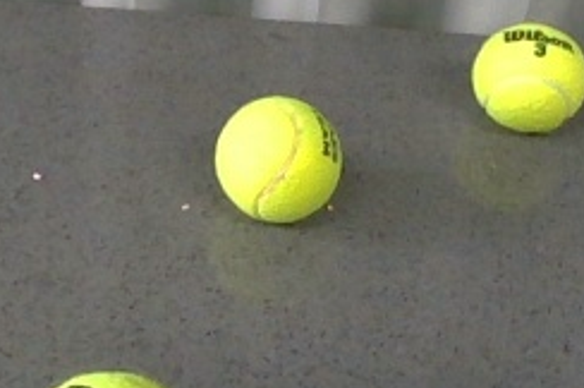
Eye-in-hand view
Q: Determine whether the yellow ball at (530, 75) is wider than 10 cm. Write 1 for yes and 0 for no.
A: 0
